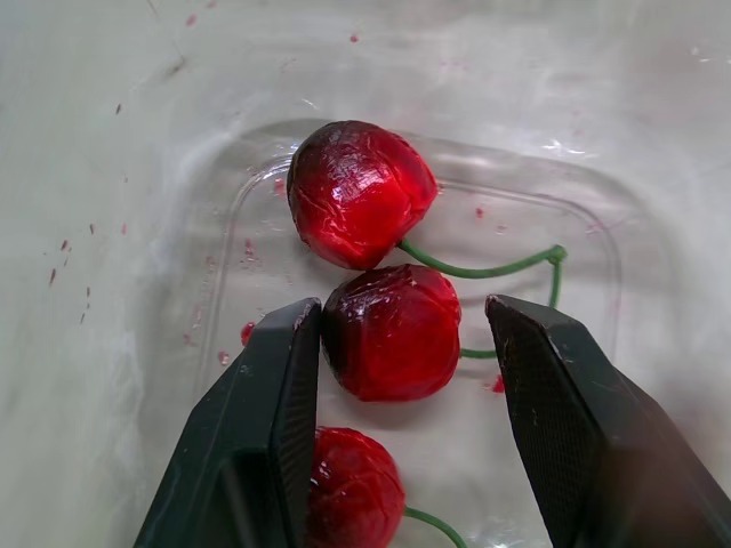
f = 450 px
the spot at pixel (141,475) z distance from camera (inches):
4.0
the spot at pixel (315,195) distance from lens (inches):
3.6
sensor-to-spot at pixel (276,214) distance (inches):
4.5
the spot at pixel (53,467) camera distance (inches):
4.0
deeper object, the spot at pixel (90,308) vs the spot at pixel (262,414):
spot at pixel (90,308)
